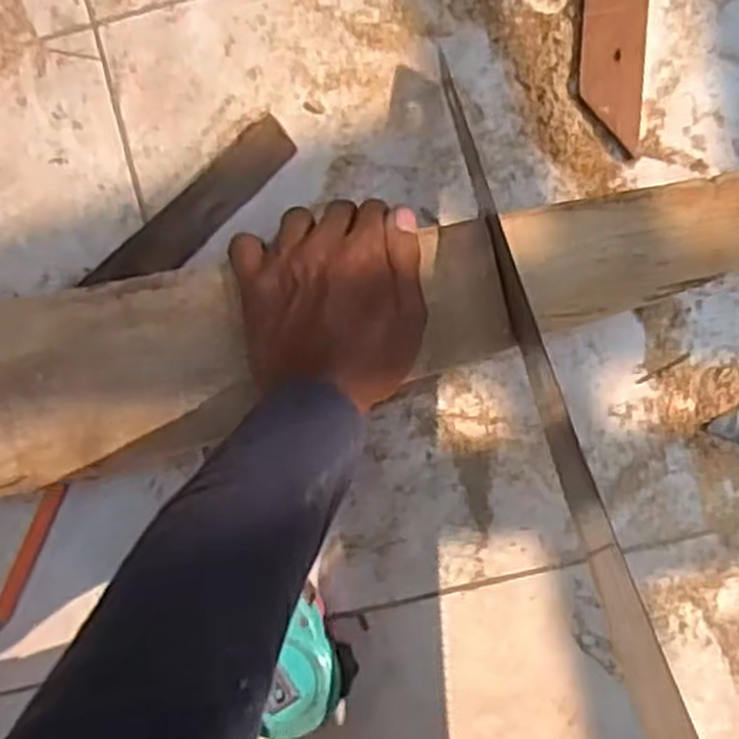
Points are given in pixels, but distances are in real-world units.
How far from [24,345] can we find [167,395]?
0.297ft

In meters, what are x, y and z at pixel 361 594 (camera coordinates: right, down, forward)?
(-0.003, 0.145, 0.560)

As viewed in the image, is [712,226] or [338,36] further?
[338,36]

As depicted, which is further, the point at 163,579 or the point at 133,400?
the point at 133,400

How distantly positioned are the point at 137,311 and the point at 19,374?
8.0 centimetres

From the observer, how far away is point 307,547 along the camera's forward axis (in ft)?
1.30

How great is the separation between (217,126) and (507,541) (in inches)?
12.60

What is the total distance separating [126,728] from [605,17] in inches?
17.85

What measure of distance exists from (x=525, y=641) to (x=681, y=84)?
1.187 ft

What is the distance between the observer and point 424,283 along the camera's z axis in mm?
483

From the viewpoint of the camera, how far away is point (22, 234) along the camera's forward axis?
0.58m

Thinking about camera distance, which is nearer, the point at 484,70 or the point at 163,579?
the point at 163,579

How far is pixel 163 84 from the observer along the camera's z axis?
0.57 m

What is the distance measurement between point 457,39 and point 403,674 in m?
0.40

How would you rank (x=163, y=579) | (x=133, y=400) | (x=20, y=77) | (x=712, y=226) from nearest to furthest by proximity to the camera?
(x=163, y=579), (x=712, y=226), (x=133, y=400), (x=20, y=77)

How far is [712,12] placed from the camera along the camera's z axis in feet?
1.68

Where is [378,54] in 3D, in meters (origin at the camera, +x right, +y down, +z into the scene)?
(0.008, -0.195, 0.545)

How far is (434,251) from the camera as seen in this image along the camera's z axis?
48.6 cm

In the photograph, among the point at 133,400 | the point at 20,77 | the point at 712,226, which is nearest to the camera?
the point at 712,226

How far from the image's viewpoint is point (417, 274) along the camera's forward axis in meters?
0.47

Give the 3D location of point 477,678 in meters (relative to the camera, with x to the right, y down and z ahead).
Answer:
(0.071, 0.200, 0.554)

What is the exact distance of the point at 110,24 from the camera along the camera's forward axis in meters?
0.57

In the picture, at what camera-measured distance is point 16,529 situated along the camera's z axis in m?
0.59
